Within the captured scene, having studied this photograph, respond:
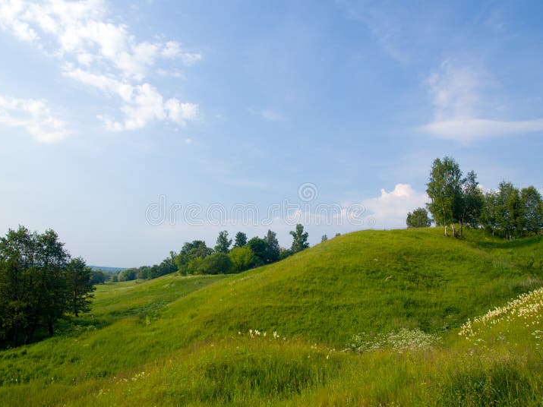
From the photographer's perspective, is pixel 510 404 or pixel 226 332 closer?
pixel 510 404

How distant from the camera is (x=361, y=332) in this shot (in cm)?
1669

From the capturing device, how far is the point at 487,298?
2041cm

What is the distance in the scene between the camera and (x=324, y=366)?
8.34 meters

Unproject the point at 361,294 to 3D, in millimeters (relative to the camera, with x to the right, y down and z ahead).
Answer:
(6842, 7040, 22392)

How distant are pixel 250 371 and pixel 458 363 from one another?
4993 mm

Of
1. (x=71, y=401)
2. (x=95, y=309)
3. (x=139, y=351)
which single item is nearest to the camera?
(x=71, y=401)

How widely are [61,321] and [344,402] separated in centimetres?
3371

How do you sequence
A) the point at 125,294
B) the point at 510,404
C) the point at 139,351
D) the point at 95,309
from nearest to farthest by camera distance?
the point at 510,404 → the point at 139,351 → the point at 95,309 → the point at 125,294

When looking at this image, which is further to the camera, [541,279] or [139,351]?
[541,279]

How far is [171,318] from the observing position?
24389 millimetres

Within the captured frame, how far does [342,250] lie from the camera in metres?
34.2

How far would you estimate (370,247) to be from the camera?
34.4m

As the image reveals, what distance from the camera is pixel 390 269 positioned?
27282mm

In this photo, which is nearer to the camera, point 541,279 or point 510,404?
point 510,404

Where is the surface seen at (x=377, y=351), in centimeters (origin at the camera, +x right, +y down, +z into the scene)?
(403, 564, 1114)

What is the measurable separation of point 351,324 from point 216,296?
543 inches

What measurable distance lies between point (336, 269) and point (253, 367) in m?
21.0

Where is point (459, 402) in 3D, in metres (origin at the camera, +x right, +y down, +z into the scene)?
(2.87, 3.05, 4.53)

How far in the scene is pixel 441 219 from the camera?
46785 mm

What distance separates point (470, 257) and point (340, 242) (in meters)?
14.4

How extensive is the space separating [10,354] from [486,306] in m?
31.2

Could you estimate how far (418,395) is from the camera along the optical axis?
203 inches
